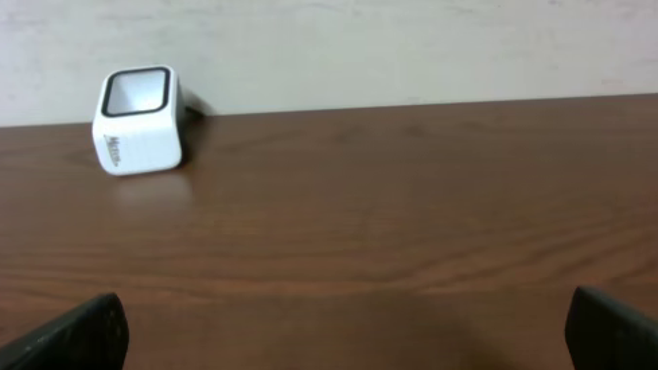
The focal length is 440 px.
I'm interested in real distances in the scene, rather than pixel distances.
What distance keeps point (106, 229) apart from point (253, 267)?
0.16 m

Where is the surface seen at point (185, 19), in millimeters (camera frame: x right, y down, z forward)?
(-180, -208, 544)

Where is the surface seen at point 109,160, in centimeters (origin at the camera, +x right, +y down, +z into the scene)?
(-23.4, -2.6, 47.1)

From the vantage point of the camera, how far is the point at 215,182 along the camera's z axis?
46.5 cm

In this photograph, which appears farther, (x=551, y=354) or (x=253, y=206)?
(x=253, y=206)

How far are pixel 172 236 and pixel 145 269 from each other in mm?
43

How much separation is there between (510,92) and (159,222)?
0.47 meters

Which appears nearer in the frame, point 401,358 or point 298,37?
point 401,358

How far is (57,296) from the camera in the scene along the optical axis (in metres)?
0.34

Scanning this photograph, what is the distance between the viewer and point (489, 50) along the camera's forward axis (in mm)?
558

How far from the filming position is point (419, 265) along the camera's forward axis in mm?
335

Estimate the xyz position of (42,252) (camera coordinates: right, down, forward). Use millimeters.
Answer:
(-251, 59, 387)

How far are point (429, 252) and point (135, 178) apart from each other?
33.0 centimetres

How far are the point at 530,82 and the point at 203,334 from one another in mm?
514

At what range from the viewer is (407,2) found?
0.53 meters

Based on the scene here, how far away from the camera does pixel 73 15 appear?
54.4cm

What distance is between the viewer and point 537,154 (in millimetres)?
464

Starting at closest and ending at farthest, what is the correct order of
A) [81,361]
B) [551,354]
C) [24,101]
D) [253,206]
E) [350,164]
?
[81,361] < [551,354] < [253,206] < [350,164] < [24,101]

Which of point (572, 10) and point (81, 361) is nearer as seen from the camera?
point (81, 361)

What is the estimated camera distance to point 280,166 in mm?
483

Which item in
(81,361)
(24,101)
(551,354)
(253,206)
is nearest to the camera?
(81,361)

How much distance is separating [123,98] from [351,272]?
0.34m

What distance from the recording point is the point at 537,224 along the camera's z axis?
0.36m
